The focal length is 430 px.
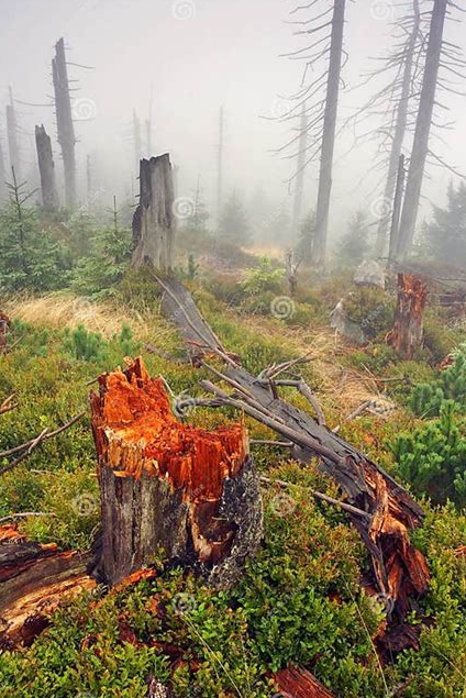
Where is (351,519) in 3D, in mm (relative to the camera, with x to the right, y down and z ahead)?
(816, 1175, 2944)

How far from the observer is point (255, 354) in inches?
275

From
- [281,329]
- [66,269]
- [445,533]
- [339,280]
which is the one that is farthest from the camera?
[339,280]

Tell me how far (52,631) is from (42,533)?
0.63 meters

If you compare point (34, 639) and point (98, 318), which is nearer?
point (34, 639)

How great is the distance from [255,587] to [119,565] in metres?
0.78

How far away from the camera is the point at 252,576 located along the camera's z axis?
2.41 metres

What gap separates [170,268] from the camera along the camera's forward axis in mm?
10093

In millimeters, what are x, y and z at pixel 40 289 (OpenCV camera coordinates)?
(-4522, -1397, 9992)

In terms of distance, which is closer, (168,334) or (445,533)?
(445,533)

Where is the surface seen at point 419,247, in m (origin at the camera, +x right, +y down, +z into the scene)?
(9.73, -5.29, 22.25)

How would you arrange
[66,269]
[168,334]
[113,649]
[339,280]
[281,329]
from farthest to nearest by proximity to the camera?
[339,280] > [66,269] > [281,329] > [168,334] > [113,649]

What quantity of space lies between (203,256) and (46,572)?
743 inches

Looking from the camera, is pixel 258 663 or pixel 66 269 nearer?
pixel 258 663

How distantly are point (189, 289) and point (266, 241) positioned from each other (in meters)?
34.3

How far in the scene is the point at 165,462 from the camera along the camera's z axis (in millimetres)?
2219

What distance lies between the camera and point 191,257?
11663mm

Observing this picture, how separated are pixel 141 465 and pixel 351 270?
52.2ft

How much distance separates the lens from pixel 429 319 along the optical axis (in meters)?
10.1

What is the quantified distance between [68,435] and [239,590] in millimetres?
2355

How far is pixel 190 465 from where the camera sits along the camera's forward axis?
2.26 metres

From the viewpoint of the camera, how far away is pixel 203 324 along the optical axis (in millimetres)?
7859

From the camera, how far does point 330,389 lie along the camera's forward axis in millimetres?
6731
